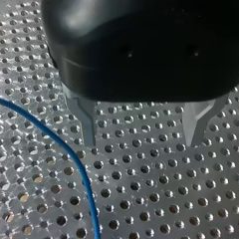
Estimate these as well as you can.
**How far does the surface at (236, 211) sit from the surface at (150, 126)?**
Looks like 11.2 centimeters.

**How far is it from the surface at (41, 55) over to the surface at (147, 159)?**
16.7 centimeters or so.

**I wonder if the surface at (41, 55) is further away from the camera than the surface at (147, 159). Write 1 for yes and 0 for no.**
1

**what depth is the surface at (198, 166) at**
29.2 centimeters or so.

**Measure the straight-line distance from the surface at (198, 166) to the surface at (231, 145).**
Looks like 4.4 centimeters.

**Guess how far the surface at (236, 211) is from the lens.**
It's about 27.7 centimeters away.

